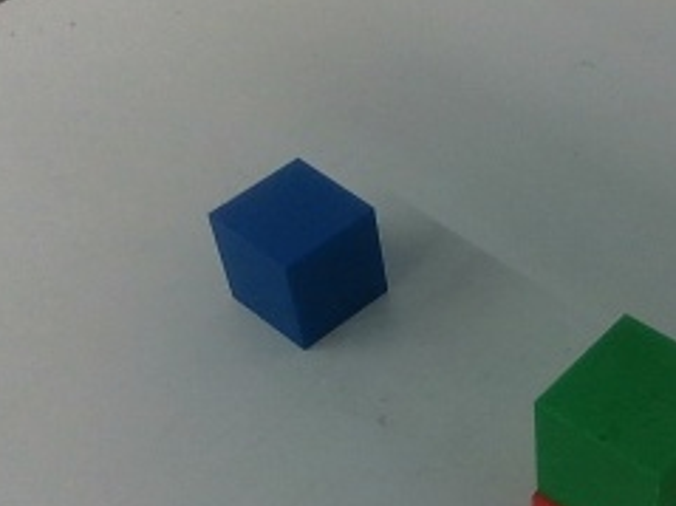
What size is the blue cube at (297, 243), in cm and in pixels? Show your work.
True span ≈ 6.9 cm
Endpoints: (259, 182), (344, 318)
Apparent span = sqrt((344 - 259)^2 + (318 - 182)^2) = 160 px
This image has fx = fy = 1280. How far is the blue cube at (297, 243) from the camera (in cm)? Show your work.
Depth = focal length * true span / apparent span = 1280 * 6.9 / 160 = 55.2 cm
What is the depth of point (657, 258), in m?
0.59
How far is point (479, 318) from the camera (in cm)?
56.6
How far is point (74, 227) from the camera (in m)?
0.61
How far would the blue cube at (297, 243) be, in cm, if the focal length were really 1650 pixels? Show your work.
Depth = focal length * true span / apparent span = 1650 * 6.9 / 160 = 71.2 cm
